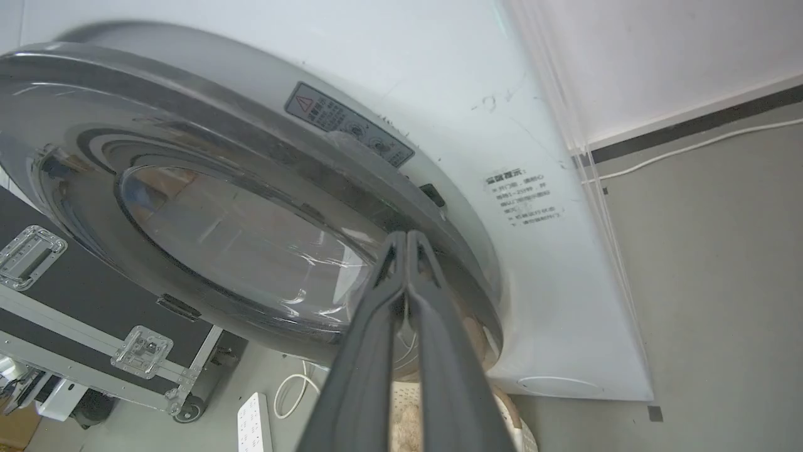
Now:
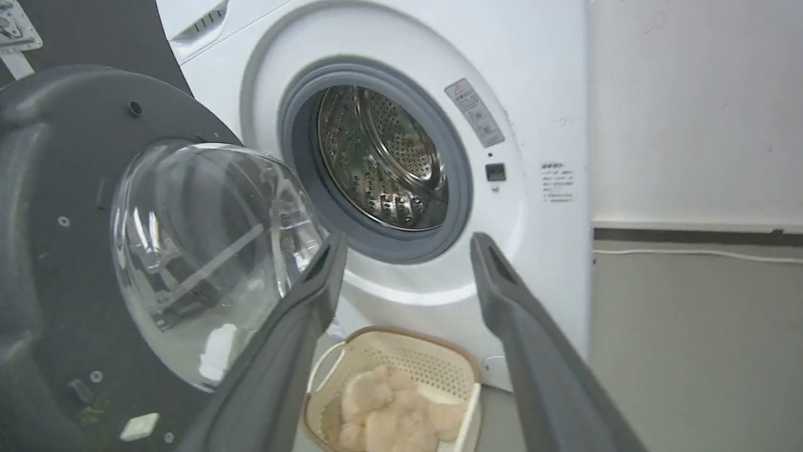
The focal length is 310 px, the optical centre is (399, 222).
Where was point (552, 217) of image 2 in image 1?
[536, 242]
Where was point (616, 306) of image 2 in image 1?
[651, 240]
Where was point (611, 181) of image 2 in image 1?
[595, 93]
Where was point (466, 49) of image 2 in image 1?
[258, 39]
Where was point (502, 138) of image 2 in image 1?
[409, 152]
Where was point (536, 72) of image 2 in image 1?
[397, 30]
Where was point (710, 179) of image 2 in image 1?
[714, 46]
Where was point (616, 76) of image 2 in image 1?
out of view
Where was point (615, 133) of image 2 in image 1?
[579, 34]
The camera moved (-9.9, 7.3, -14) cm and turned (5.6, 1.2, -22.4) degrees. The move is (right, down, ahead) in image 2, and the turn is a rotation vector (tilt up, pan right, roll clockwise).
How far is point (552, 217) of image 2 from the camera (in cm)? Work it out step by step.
Match in image 1: (536, 242)
Lens distortion: small
Corrected for the turn = (536, 242) rotated by (-5.6, -1.2, 22.4) degrees = (507, 322)
Parallax in y = 322 - 217 = 105 px
Pixels from centre = 322 - 222 = 100 px
Depth = (focal length * move down - pixels from centre * move ahead) / parallax = (310 * 7.3 - 100 * (-14)) / 105 = (2263 - (-1400)) / 105 = 3663 / 105 = 34.9 cm
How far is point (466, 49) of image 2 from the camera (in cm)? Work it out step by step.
Match in image 1: (258, 39)
Lens distortion: small
Corrected for the turn = (258, 39) rotated by (-5.6, -1.2, 22.4) degrees = (330, 38)
Parallax in x = 330 - 466 = -136 px
Pixels from centre = 330 - 399 = -69 px
Depth = (focal length * move right - pixels from centre * move ahead) / parallax = (310 * (-9.9) - (-69) * (-14)) / (-136) = (-3069 - 966) / (-136) = -4035 / (-136) = 29.7 cm
